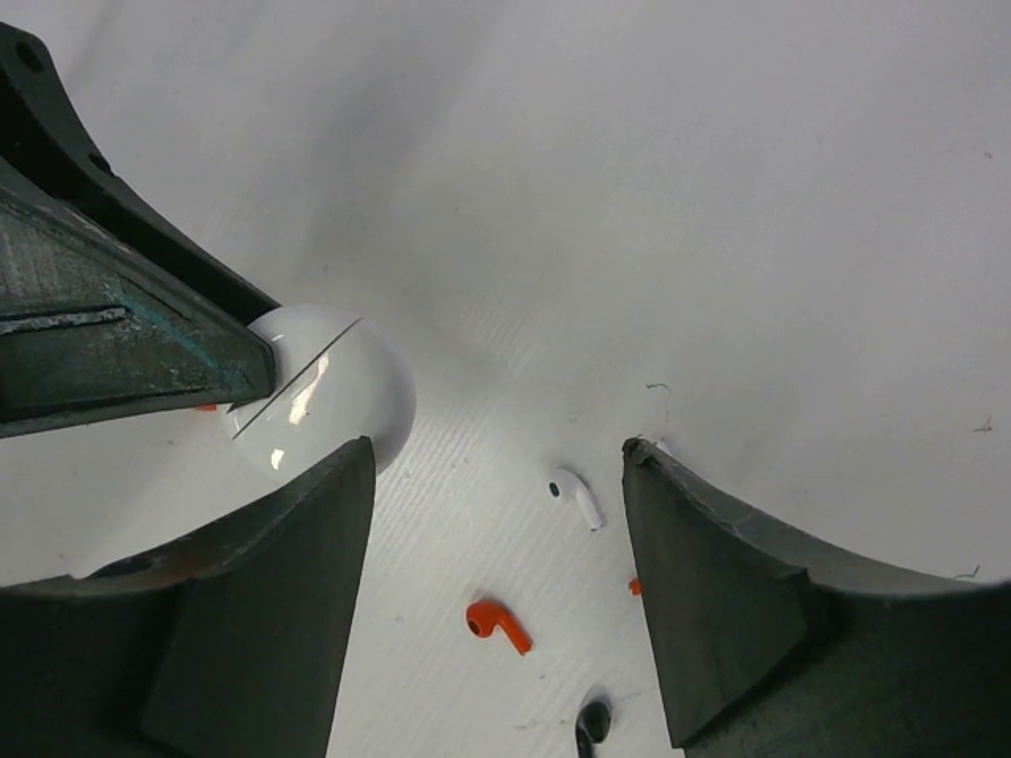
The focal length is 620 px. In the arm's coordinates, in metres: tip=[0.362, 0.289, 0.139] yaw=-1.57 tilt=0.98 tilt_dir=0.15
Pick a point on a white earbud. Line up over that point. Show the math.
White earbud: at (566, 485)
Going straight down, the gripper lands at: (561, 441)
Offset right in the picture ~ 0.002 m
Offset up in the picture ~ -0.019 m
Picture right, in the arm's axes = (cos(yaw), sin(yaw)) = (cos(-1.57), sin(-1.57)) = (0.001, -1.000)
Picture up, in the arm's axes = (-sin(yaw), cos(yaw)) = (1.000, 0.001)
Move = offset right * picture right + offset up * picture up = 0.002 * (0.001, -1.000) + (-0.019) * (1.000, 0.001) = (-0.019, -0.002) m
Target = tip + move = (0.362, 0.289) + (-0.019, -0.002) = (0.343, 0.287) m
Distance to move = sqrt((-0.019)**2 + (-0.002)**2) = 0.019 m
Lined up before the move (within 0.02 m)? 0.019 < 0.02, so yes
